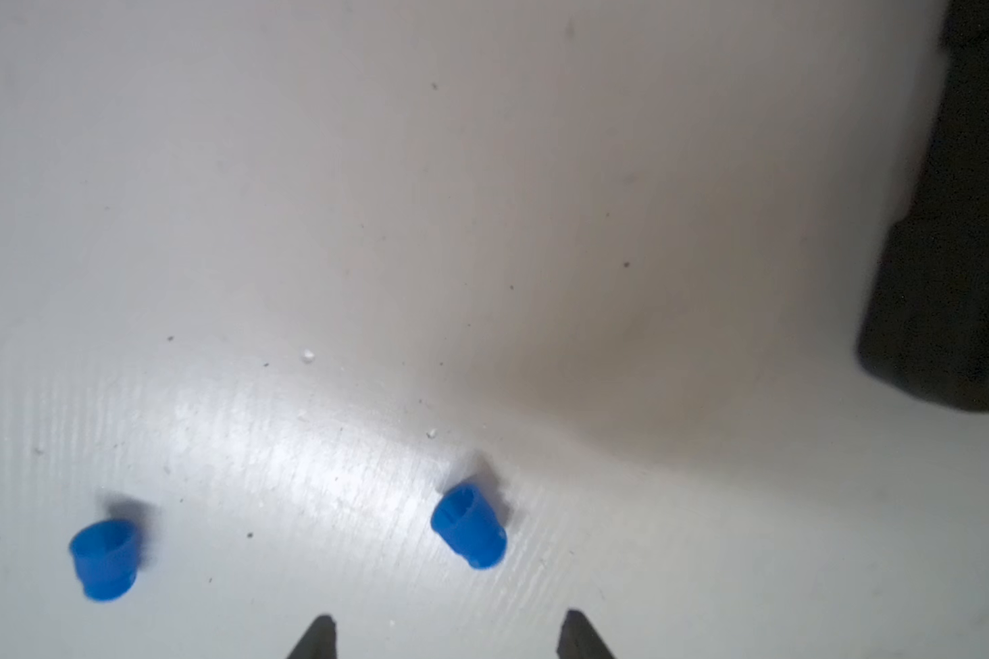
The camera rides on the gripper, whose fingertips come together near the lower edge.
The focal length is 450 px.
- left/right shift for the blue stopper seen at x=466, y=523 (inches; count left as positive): -0.3
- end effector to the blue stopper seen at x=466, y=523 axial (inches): 1.4
